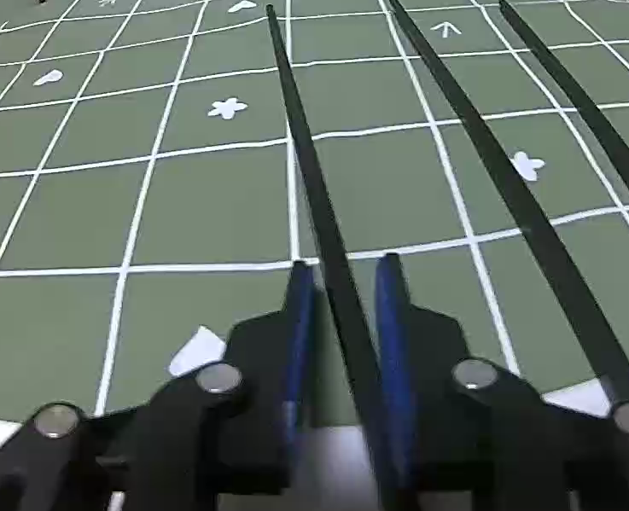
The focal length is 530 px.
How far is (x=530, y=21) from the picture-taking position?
220mm

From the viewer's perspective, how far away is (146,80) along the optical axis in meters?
0.213

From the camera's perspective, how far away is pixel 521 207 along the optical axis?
5.65 inches

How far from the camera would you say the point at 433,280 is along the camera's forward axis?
0.435 ft

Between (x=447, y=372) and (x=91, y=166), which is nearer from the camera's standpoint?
(x=447, y=372)

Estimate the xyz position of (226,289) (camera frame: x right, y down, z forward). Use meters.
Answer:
(-0.023, 0.009, 0.137)

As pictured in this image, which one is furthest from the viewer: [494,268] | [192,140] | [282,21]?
[282,21]

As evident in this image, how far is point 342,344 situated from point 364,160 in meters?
0.066

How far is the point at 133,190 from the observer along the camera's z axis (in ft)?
0.542

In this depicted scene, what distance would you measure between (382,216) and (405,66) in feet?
0.277

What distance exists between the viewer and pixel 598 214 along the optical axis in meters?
0.137

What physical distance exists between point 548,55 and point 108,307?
7.63 inches

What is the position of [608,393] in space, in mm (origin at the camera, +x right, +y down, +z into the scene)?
(65, 34, 103)

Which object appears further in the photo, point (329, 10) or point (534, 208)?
point (329, 10)

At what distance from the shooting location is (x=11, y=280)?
5.61 inches

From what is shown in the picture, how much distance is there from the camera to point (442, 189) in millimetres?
152

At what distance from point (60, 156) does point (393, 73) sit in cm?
13.5

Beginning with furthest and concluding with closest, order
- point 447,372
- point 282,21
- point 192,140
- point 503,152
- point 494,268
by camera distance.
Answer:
point 282,21
point 192,140
point 503,152
point 494,268
point 447,372

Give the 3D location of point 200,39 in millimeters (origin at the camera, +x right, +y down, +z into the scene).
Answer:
(-57, -103, 235)

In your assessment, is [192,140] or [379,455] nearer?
[379,455]

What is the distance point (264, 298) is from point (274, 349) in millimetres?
41

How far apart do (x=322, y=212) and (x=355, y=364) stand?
0.165ft

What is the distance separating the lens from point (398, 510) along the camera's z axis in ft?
0.311
